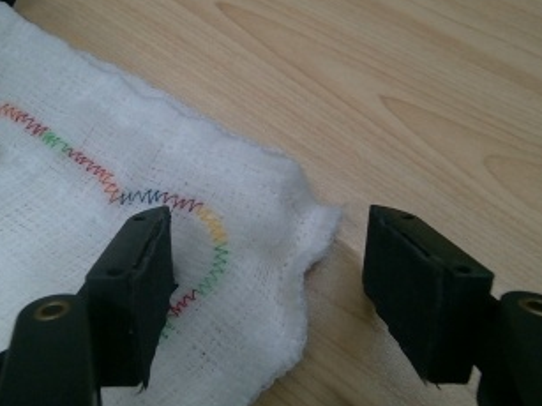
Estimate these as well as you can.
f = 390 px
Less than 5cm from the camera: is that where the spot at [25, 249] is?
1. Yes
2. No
2

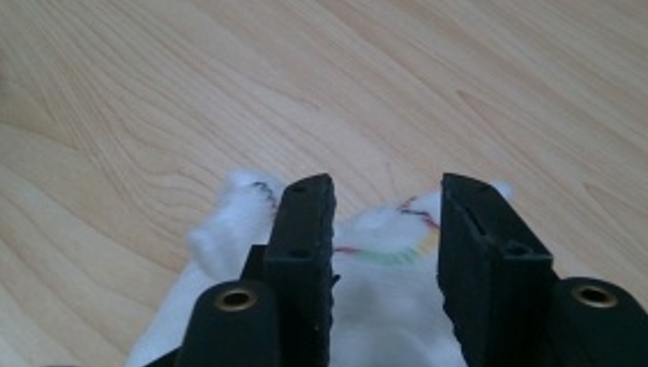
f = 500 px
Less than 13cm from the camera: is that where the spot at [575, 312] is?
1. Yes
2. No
1

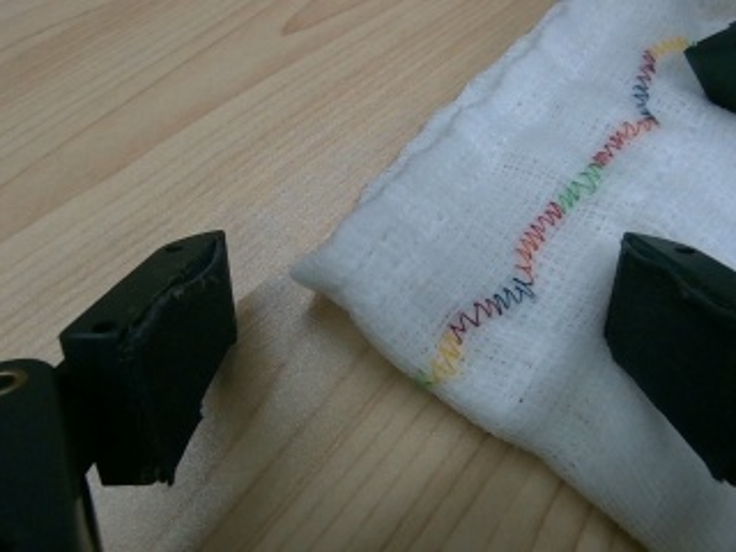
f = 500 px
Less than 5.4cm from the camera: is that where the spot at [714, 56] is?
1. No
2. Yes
1

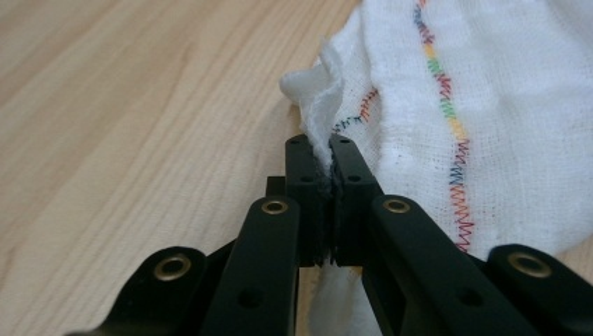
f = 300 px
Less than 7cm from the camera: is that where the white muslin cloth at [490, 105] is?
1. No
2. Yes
1

